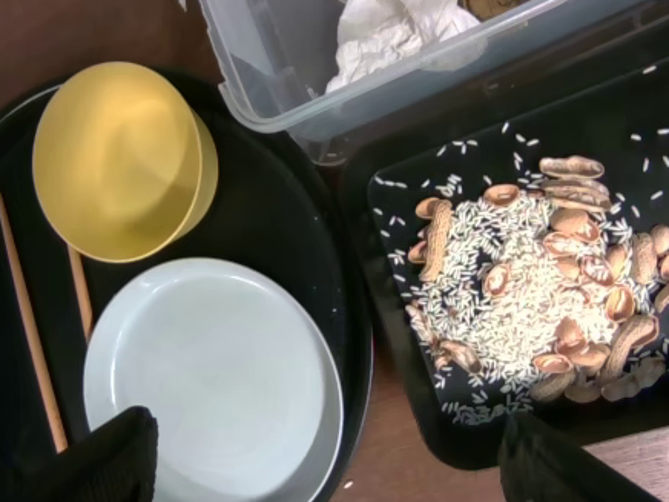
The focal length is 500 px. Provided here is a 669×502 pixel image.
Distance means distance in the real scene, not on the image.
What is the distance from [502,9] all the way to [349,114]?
0.102m

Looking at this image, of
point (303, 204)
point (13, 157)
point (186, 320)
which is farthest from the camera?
point (13, 157)

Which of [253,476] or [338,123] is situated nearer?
[338,123]

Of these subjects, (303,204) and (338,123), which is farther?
(303,204)

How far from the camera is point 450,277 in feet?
0.986

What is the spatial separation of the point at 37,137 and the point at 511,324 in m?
0.316

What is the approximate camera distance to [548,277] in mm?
286

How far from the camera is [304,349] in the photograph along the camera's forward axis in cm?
32.2

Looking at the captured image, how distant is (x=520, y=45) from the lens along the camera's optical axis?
24.9 cm

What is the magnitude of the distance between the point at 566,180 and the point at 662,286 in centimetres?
7.6

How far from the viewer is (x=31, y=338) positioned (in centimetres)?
37.1

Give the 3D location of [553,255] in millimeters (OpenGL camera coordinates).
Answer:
(124, -3, -285)

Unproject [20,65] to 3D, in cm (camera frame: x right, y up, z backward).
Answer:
(-23.9, 14.2, -37.3)

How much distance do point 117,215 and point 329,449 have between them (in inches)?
8.23

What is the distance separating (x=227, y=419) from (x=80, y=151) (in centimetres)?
20.4

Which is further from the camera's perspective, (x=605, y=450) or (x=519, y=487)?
(x=605, y=450)

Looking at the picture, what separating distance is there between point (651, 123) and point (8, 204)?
437 mm

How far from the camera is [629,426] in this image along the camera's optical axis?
26.6 cm

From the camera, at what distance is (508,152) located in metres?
0.291

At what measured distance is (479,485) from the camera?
0.305 metres

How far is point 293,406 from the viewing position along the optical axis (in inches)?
12.82

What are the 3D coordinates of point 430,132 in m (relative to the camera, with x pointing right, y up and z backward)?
(0.057, 0.071, -0.299)

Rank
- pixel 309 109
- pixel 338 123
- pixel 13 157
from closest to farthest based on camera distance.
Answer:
pixel 309 109, pixel 338 123, pixel 13 157
